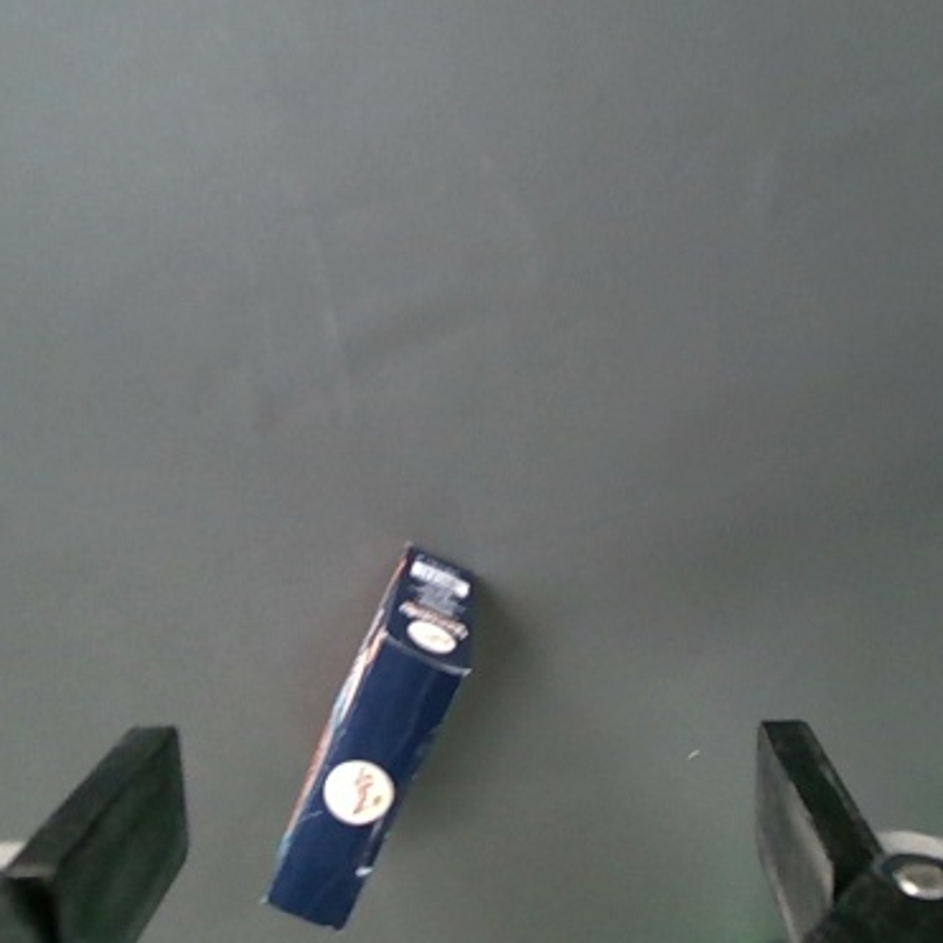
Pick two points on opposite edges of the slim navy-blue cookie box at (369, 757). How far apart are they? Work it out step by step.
Actual size: about 18.9 cm
Edge pixels: (298, 915), (456, 568)
Size in the image = sqrt((456 - 298)^2 + (915 - 568)^2) = 381 px
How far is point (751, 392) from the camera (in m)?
0.553
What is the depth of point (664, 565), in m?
0.574
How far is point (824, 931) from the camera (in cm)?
9.5
